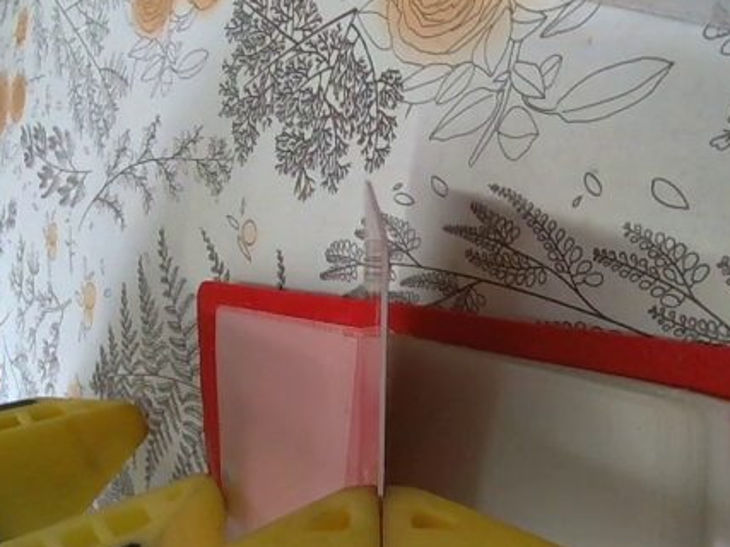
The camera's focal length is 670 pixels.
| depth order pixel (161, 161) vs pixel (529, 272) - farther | pixel (161, 161) |
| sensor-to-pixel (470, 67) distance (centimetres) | 13.2 |
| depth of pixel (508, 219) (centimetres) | 12.4 |
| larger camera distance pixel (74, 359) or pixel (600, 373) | pixel (74, 359) |
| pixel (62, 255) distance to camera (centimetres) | 31.1 |
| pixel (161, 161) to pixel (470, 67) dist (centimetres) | 13.9 |
